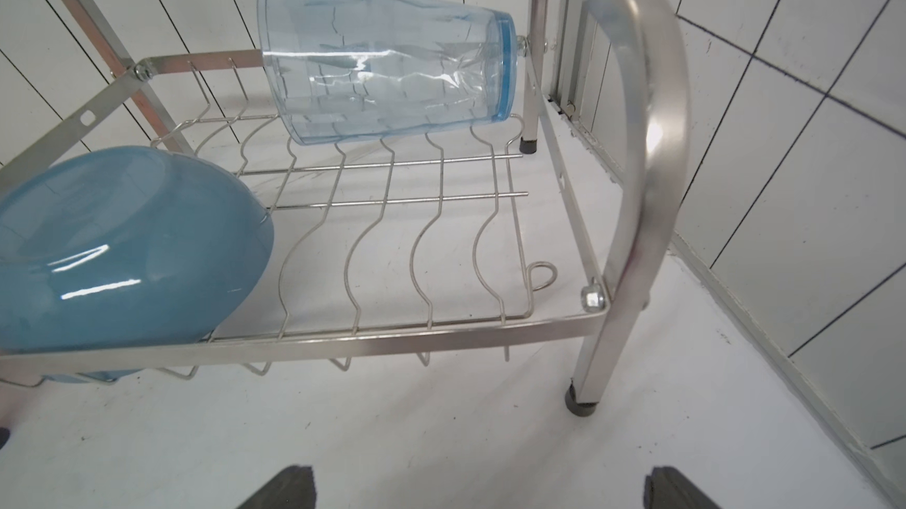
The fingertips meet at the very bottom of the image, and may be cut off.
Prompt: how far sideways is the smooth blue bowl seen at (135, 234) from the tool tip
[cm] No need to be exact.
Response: left: 14cm

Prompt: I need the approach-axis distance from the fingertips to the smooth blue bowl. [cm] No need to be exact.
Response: 7cm

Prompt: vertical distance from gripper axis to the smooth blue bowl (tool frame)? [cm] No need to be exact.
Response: up: 4cm

